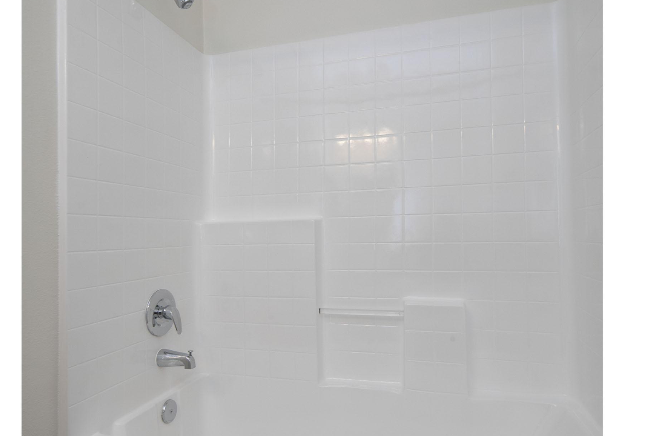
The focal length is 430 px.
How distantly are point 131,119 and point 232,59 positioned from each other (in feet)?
2.31

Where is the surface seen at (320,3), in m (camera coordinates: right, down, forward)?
(-0.03, -0.97, 1.97)

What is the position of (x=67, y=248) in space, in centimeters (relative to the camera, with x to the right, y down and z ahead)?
(-77, 9, 125)

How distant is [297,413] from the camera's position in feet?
5.95

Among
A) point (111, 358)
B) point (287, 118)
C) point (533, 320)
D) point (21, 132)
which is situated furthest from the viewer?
point (287, 118)

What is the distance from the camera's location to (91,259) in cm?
134

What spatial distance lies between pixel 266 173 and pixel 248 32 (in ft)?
2.25

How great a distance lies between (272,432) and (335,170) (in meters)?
1.16

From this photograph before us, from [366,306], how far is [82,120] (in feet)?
4.18

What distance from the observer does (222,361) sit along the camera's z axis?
76.6 inches

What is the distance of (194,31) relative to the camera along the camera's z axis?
6.70ft

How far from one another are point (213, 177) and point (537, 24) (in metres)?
1.52

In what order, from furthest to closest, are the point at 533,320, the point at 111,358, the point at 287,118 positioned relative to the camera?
the point at 287,118 > the point at 533,320 > the point at 111,358

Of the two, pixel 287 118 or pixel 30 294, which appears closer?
pixel 30 294

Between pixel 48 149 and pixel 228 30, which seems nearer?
pixel 48 149

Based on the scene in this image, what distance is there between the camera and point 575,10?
1.58 m

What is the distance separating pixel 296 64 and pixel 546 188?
1.19m

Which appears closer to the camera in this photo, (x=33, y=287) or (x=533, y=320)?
(x=33, y=287)

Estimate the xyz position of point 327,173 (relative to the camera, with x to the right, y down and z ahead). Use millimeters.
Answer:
(5, -197, 1927)

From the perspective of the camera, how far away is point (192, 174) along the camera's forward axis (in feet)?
6.39

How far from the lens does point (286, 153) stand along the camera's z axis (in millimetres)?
1986

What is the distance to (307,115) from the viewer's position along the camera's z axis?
1966mm

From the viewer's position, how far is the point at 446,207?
1785 millimetres
